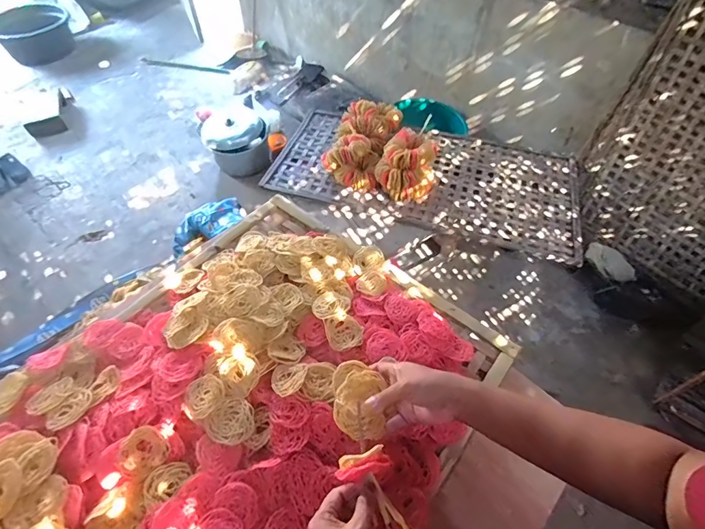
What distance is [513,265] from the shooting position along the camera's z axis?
1.758 m

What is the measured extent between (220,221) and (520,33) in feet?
5.068

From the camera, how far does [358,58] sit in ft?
7.941

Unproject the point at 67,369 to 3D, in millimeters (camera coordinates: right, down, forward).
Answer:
(-482, 178, 668)

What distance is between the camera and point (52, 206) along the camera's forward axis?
2086 millimetres

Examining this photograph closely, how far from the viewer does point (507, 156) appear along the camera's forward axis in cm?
168.3

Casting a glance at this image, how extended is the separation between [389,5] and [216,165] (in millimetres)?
1237

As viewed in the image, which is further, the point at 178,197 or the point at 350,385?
the point at 178,197

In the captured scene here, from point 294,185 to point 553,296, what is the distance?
1.165 meters

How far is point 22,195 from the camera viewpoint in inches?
84.15

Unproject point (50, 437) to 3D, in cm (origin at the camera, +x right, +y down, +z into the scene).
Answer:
(-43.6, 25.1, 57.1)

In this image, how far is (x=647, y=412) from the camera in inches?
55.50

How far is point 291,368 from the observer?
0.627 meters

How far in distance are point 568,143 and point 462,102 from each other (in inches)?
23.74

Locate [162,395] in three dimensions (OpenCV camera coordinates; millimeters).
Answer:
(-297, 204, 616)

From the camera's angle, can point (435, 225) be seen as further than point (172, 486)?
Yes

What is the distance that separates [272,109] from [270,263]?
5.826 feet

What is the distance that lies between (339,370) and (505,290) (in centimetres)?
128.9

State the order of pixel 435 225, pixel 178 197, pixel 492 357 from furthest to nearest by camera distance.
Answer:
pixel 178 197, pixel 435 225, pixel 492 357

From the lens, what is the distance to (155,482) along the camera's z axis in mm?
552

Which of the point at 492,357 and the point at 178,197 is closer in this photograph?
the point at 492,357

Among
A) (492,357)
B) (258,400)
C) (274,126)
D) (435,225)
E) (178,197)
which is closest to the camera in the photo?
(258,400)

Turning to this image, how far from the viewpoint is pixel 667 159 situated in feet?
4.604
